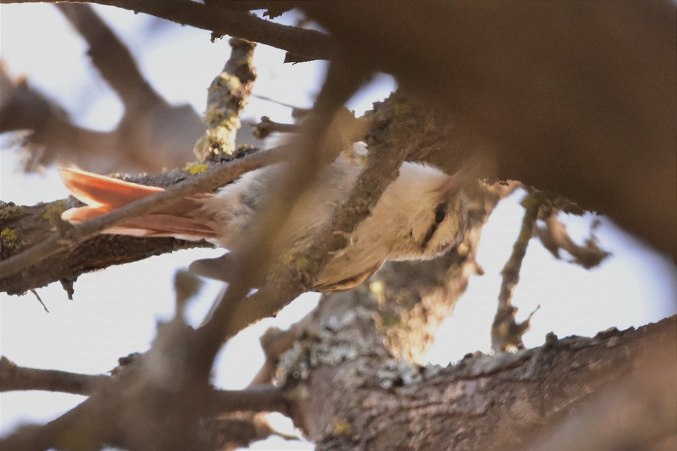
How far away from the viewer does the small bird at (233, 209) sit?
35.2 centimetres.
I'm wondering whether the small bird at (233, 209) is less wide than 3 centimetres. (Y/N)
N.
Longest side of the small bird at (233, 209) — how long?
14.5 centimetres.
